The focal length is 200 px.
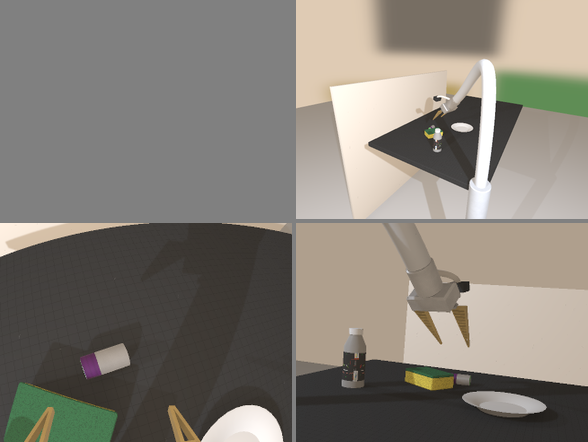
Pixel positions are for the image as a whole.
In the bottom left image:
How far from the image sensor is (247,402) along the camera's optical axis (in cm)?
24.5

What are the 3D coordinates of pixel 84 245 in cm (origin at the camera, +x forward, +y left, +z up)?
(28.2, 8.9, 13.9)

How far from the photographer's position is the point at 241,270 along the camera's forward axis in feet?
1.075

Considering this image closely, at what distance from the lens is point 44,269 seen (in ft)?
0.838

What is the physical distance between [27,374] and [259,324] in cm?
34.2

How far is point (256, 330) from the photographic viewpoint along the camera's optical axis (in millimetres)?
288

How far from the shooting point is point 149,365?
0.773 ft

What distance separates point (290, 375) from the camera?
277 mm

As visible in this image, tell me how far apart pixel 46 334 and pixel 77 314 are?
4.7cm

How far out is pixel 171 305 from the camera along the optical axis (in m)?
0.269

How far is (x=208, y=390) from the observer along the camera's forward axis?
0.239m

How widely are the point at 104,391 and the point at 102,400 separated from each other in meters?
0.011

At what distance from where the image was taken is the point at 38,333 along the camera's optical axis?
223mm

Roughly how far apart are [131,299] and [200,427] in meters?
0.184

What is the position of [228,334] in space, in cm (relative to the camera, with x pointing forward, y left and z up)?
(27.3, -11.9, -0.1)

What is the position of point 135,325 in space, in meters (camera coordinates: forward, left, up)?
(0.249, 0.013, 0.008)
